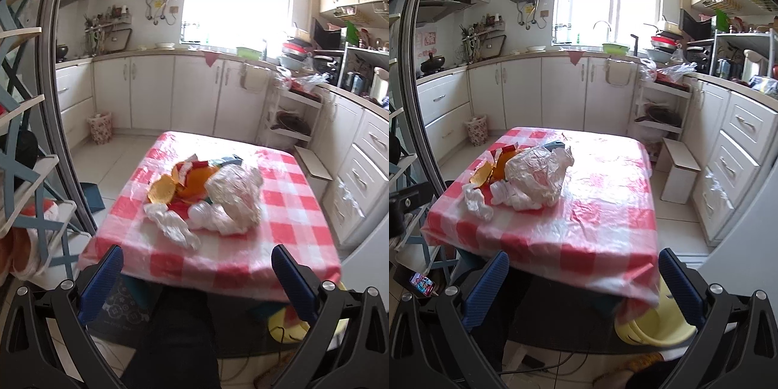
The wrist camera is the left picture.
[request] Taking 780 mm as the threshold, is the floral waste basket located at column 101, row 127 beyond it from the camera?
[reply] Yep
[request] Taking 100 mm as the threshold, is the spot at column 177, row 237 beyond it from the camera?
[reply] Yep
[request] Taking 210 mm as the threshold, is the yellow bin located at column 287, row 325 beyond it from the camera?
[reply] Yep
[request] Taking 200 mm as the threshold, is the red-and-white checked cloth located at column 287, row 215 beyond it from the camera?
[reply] Yep
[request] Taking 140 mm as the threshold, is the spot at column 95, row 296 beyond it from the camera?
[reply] Nope
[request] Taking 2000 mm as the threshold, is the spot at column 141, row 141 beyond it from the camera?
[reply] Nope
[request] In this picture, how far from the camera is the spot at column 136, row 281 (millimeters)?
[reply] 420
